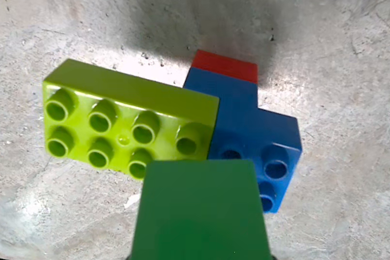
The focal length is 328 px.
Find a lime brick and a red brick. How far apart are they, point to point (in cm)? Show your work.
Lime brick: pixel (129, 111), depth ≈ 11.3 cm
Red brick: pixel (224, 65), depth ≈ 15.9 cm
Difference across the image ≈ 4.1 cm
Depth difference = 15.9 - 11.3 = 4.6 cm
Distance = √(difference across the image² + depth difference²) = √(4.1² + 4.6²) = 6.2 cm
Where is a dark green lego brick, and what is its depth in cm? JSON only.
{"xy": [201, 243], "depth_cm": 7.3}
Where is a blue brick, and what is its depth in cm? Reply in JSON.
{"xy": [250, 122], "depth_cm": 11.9}
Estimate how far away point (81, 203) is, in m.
0.227
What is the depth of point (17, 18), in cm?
17.1
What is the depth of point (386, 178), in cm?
18.6
